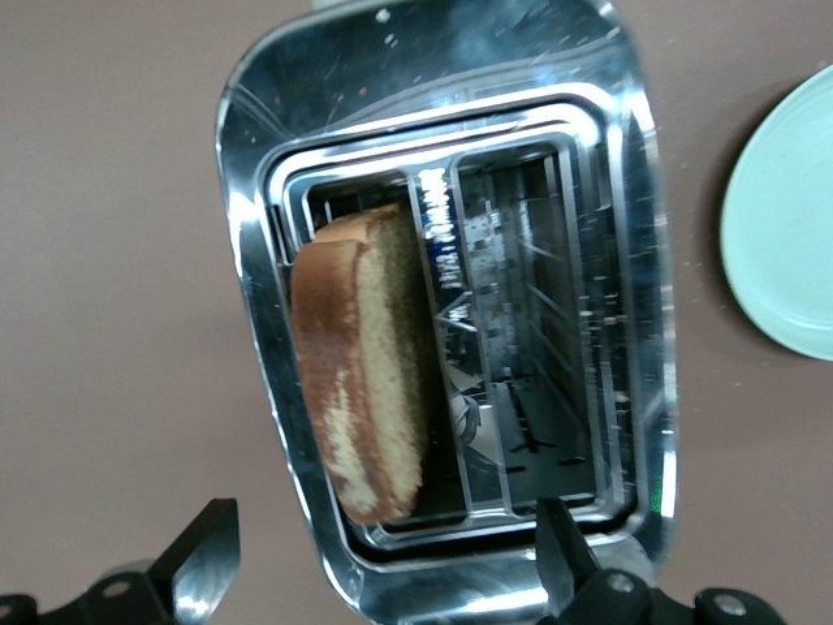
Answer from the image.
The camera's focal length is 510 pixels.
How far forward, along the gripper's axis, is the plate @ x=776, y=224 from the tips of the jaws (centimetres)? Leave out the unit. 18.4
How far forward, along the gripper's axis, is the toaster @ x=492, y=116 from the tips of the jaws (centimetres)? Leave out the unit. 1.0
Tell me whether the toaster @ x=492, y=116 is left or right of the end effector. right
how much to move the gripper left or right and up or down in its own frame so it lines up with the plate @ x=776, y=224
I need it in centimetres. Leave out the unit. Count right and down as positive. [25.0, -11.0]
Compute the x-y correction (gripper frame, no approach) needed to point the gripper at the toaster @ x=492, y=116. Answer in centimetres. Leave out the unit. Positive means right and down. [3.4, -12.7]
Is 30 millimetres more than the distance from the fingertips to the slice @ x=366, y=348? No.
